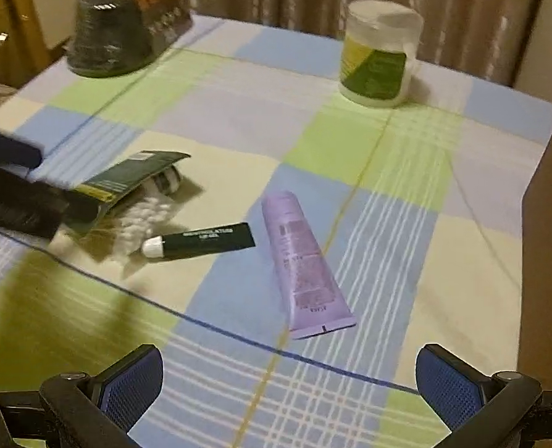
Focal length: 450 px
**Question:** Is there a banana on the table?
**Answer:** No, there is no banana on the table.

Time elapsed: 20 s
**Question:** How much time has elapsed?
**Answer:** 20 seconds have elapsed.

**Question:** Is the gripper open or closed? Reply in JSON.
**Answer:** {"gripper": "open"}

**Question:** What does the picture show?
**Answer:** A gripper is over a table with a checked cloth, on which lie a purple tube, a dark tube with a pale cap, and a few other items including a white-lidded container.

**Question:** In this picture, how far from the camera is the purple tube seen at (305, 269)? Answer in a sentence.
**Answer:** It's about 12.2 inches away.

**Question:** What's the distance from my viewpoint to the dark tube seen at (204, 240)? Answer in a sentence.
**Answer:** The camera is 13.3 inches from the dark tube seen at (204, 240).

**Question:** Estimate the distance from the camera to the point seen at (129, 183). Answer in a sentence.
**Answer:** The camera is 13.3 inches from the point seen at (129, 183).

